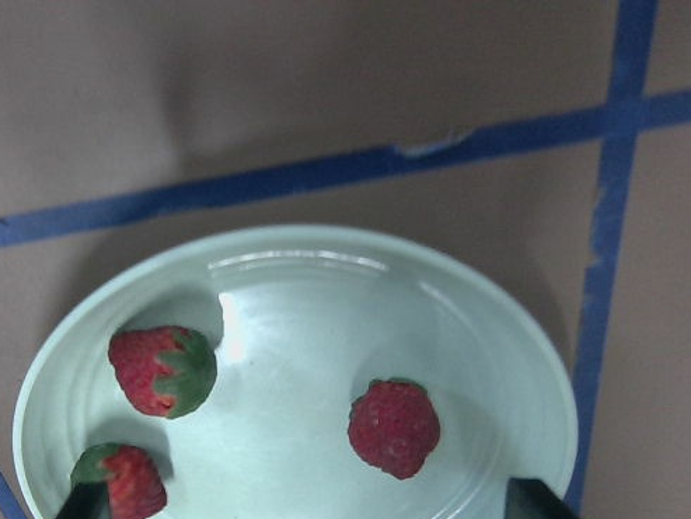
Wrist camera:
fingertips to the plate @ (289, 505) along approach axis ... 10 centimetres
end effector centering move for the plate ... Left by 0 centimetres; down by 5 centimetres
